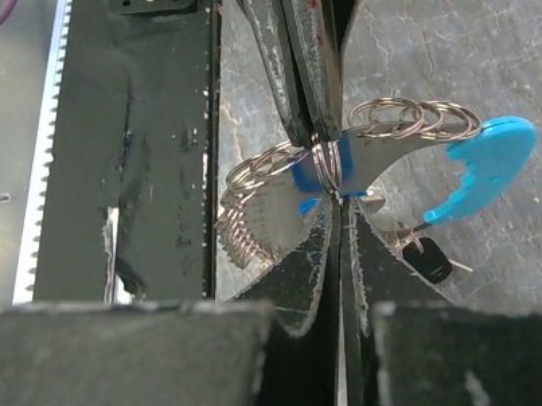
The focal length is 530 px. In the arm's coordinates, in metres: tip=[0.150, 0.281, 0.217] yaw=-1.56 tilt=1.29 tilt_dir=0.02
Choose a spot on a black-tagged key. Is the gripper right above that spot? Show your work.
Black-tagged key: at (428, 260)
Going straight down, the gripper lands at: (354, 303)
Offset right in the picture ~ 0.047 m
Offset up in the picture ~ 0.025 m
Picture right, in the arm's axes = (cos(yaw), sin(yaw)) = (cos(-1.56), sin(-1.56)) = (0.011, -1.000)
Picture up, in the arm's axes = (-sin(yaw), cos(yaw)) = (1.000, 0.011)
Move = offset right * picture right + offset up * picture up = 0.047 * (0.011, -1.000) + 0.025 * (1.000, 0.011) = (0.026, -0.047) m
New position = tip + move = (0.150, 0.281) + (0.026, -0.047) = (0.176, 0.234) m
Distance to move = sqrt(0.026**2 + (-0.047)**2) = 0.054 m
Lined up (within 0.02 m)? 0.054 >= 0.02, so no
